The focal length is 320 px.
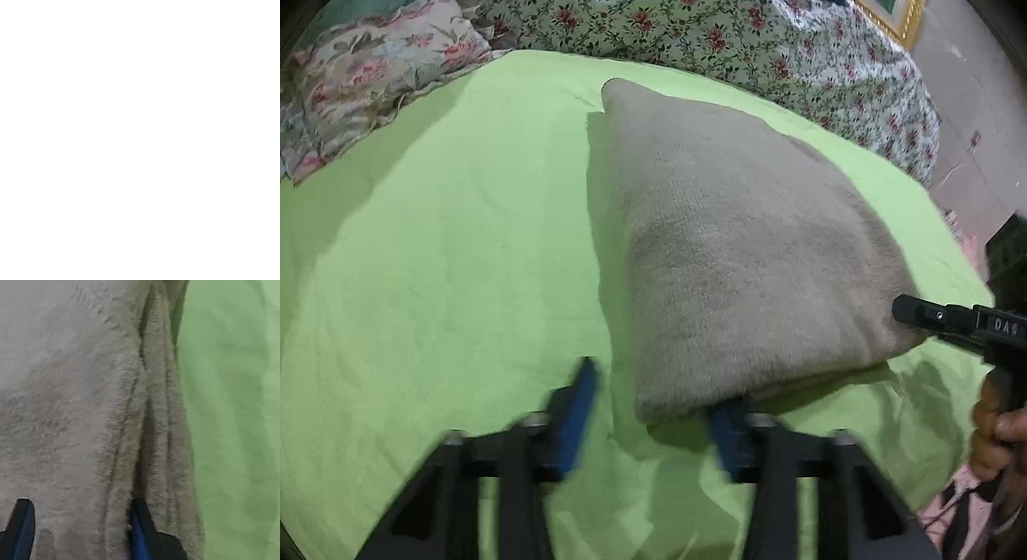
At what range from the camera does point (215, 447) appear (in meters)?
0.147

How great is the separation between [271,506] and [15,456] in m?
0.115

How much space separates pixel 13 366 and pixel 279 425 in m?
0.135

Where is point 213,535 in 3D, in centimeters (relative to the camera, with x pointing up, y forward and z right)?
(-4.8, 12.8, 3.2)

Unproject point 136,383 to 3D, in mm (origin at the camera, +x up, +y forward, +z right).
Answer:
(14, 126, -1)

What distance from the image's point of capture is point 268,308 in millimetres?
172

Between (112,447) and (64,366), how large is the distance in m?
0.050

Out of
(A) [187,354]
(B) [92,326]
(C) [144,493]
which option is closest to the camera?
(C) [144,493]

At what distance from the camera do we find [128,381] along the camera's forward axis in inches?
4.96

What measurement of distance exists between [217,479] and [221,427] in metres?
0.026

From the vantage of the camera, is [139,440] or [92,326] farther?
[92,326]

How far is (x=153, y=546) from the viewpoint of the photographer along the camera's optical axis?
0.090 m

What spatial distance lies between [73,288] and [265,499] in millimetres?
146

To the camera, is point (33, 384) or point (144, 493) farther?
point (33, 384)

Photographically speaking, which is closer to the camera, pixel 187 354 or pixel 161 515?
pixel 161 515

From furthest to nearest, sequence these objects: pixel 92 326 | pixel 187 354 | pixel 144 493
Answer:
pixel 187 354 > pixel 92 326 > pixel 144 493

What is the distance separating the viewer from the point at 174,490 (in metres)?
0.124

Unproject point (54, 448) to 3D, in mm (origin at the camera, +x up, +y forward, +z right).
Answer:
(-12, 131, -36)

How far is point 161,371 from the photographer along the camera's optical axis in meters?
0.140

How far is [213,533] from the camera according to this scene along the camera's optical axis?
12.8 centimetres

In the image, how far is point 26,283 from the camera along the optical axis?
21.3cm

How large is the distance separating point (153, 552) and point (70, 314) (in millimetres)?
122

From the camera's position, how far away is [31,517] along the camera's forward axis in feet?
0.347
